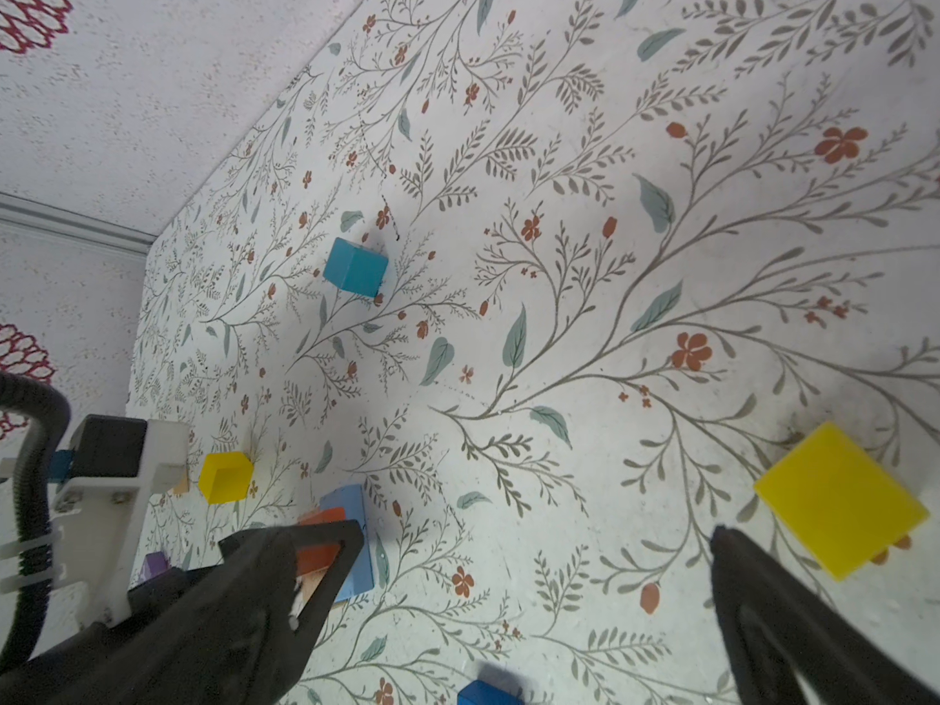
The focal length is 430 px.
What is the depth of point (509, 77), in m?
0.277
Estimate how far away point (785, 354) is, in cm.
16.1
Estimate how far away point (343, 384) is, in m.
0.326
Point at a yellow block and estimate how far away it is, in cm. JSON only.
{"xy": [841, 507], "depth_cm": 12.2}
